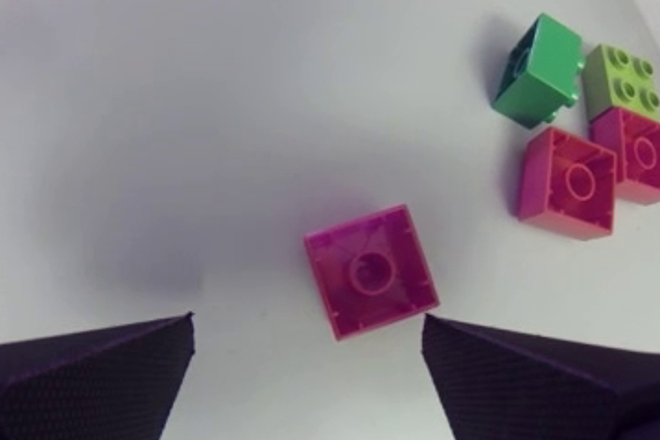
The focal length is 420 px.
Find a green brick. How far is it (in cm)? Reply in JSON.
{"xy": [544, 63], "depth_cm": 12.1}
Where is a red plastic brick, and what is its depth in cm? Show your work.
Pixel: (373, 277)
Edge pixels: (320, 288), (423, 254)
Apparent size = √((423 − 320)² + (288 − 254)²) = 108 px
Physical size ≈ 3.2 cm
Distance = focal length × physical size / apparent size = 420 × 3.2 / 108 = 12.4 cm
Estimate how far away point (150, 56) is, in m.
0.154
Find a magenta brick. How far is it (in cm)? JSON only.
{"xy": [627, 131], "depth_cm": 13.4}
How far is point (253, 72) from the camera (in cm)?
15.3
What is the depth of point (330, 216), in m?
0.143
